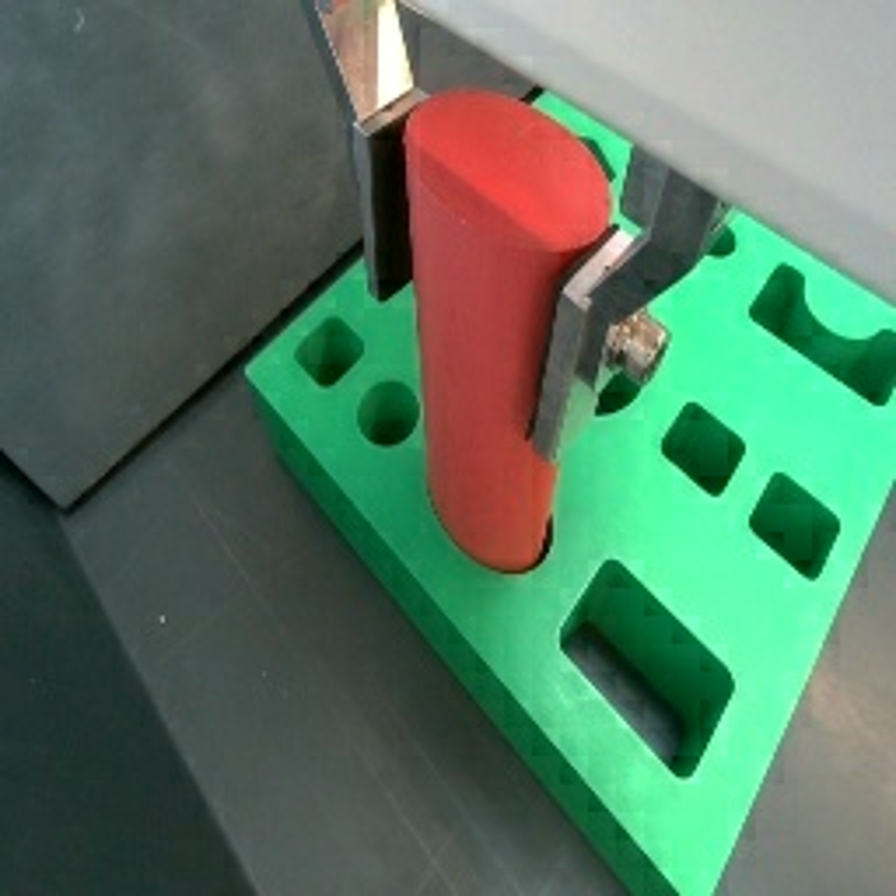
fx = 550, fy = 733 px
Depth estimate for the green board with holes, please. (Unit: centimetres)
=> Roughly 21.1 cm.
